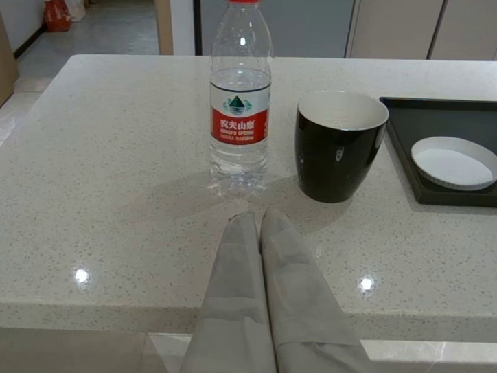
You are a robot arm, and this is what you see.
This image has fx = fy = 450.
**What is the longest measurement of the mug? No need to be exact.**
approx. 12 cm

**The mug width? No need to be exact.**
approx. 8 cm

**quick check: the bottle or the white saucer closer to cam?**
the bottle

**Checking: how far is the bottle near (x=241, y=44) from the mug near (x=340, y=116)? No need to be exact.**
approx. 14 cm

